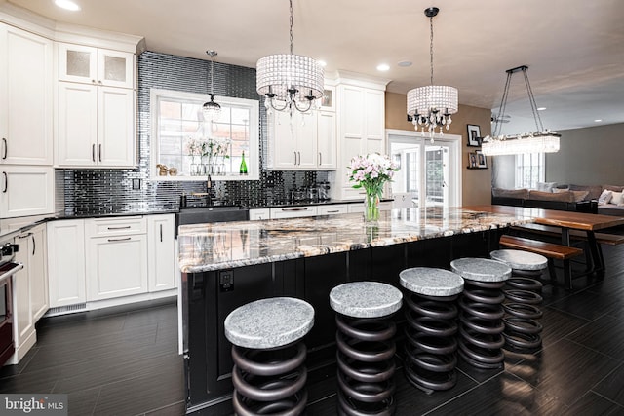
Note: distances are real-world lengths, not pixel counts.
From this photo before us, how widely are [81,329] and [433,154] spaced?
5975 mm

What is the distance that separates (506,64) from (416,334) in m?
3.96

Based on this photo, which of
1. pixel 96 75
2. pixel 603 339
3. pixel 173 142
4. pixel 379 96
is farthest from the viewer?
pixel 379 96

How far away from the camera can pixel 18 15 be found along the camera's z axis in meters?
2.65

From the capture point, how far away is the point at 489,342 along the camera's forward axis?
202 cm

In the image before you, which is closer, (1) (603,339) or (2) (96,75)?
(1) (603,339)

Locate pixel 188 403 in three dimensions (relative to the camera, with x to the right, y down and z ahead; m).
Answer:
(-0.63, 0.99, 1.58)

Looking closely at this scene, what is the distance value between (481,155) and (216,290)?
6488mm

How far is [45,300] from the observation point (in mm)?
2824

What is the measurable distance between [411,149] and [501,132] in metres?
6.04

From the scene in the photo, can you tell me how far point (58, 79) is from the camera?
9.89ft

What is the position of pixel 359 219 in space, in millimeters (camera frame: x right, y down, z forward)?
(393, 97, 2576)

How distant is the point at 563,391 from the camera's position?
1.83 m

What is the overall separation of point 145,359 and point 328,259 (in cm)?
152

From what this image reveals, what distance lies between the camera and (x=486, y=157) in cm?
664

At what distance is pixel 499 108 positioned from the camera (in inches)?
265

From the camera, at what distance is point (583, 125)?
30.1 feet

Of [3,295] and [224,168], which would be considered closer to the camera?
[3,295]

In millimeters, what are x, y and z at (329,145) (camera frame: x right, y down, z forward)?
(252, -923, 4590)

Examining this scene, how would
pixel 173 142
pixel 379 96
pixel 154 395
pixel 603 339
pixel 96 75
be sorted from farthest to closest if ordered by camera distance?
pixel 379 96
pixel 173 142
pixel 96 75
pixel 603 339
pixel 154 395

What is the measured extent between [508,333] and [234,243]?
2.21 m

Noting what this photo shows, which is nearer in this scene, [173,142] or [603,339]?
[603,339]

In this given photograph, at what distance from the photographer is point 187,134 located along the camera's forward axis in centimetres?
399
